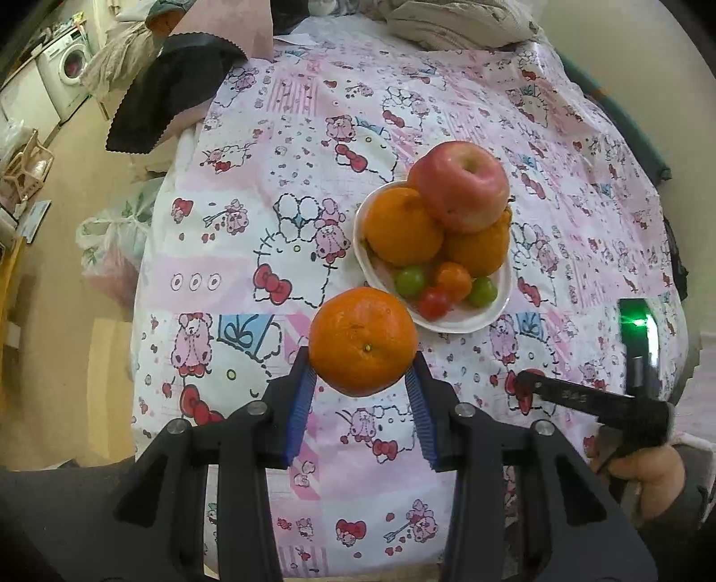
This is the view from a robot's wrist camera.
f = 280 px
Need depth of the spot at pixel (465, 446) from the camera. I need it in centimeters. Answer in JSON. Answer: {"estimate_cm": 6.4}
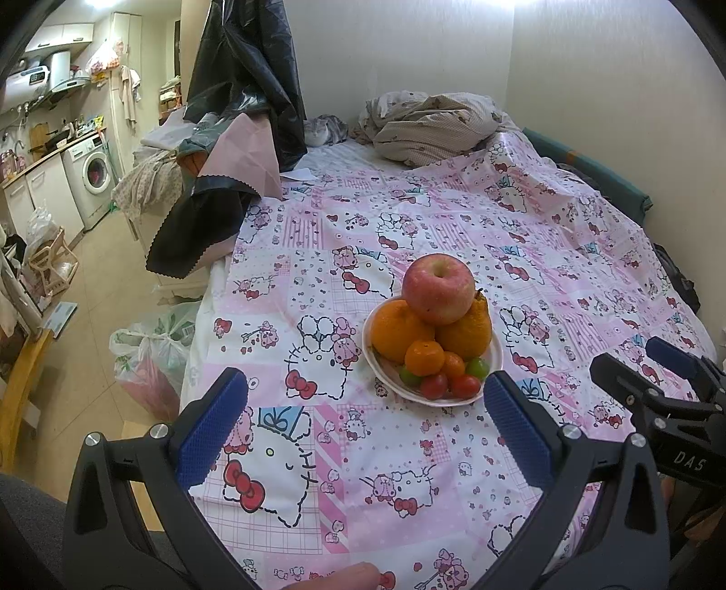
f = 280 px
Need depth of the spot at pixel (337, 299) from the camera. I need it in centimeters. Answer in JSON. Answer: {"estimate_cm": 43.3}
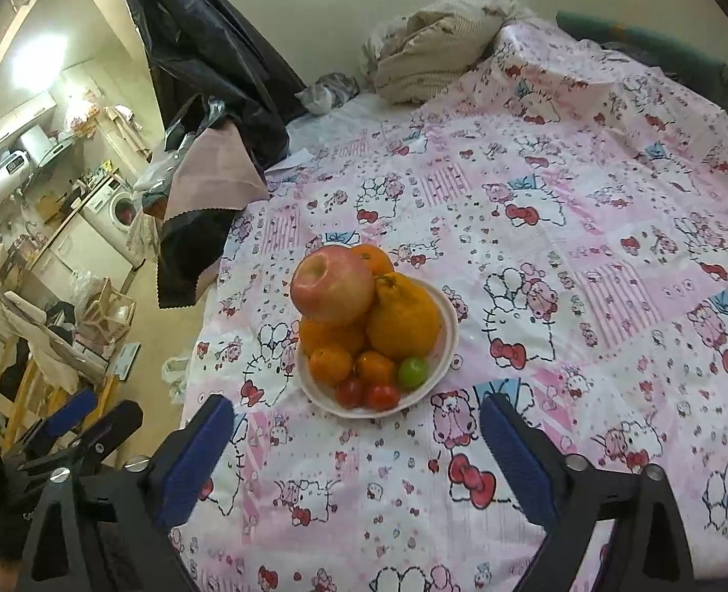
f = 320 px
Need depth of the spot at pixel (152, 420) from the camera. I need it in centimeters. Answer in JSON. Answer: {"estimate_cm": 110.0}
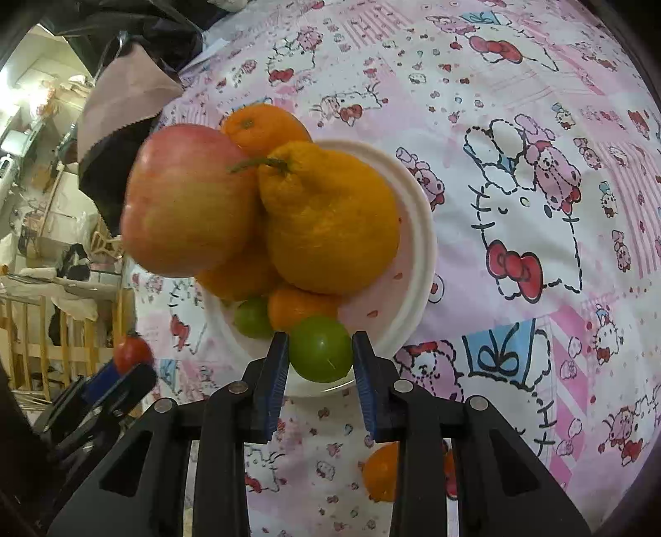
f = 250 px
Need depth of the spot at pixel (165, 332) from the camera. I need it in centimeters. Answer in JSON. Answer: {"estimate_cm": 27.4}
